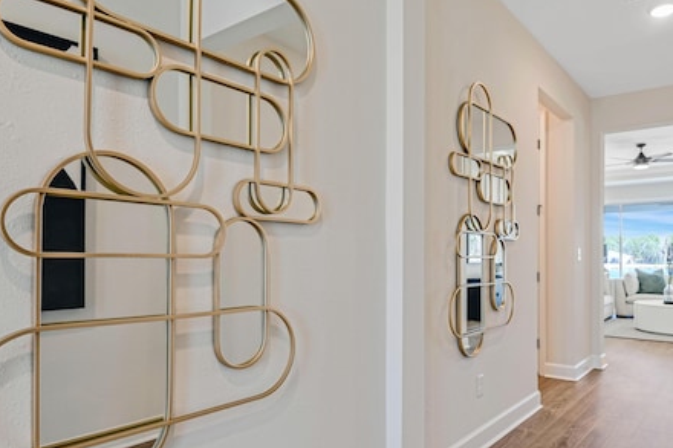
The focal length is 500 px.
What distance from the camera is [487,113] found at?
2.82 meters

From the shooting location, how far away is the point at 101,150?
118 centimetres

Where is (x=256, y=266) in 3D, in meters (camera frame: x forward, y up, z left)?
(1.48, -0.13, 0.23)

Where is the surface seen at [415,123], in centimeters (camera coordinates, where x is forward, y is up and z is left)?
(203, 41, -33)

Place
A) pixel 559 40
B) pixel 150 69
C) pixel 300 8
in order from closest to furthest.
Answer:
pixel 150 69 < pixel 300 8 < pixel 559 40

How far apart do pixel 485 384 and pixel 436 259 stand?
35.3 inches

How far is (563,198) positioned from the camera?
13.9 ft

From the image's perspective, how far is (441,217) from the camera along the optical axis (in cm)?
240

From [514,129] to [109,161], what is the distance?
8.75 ft

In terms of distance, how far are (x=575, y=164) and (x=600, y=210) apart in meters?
0.66

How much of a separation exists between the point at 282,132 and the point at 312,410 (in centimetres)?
90

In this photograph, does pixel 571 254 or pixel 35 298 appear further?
pixel 571 254

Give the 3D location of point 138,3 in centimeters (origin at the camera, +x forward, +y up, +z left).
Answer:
(129, 52, 47)

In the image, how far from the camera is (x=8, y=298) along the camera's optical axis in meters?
1.03

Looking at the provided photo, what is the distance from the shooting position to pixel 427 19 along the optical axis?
7.79 feet

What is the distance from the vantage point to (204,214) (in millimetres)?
1370

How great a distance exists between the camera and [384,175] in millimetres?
1984

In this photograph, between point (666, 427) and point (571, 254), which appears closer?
point (666, 427)

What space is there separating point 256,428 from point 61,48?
1070mm

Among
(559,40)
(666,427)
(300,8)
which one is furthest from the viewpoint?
(559,40)

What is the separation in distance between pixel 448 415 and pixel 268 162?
5.21 feet

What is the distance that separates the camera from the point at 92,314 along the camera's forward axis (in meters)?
1.16

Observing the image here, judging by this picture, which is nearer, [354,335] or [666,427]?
[354,335]
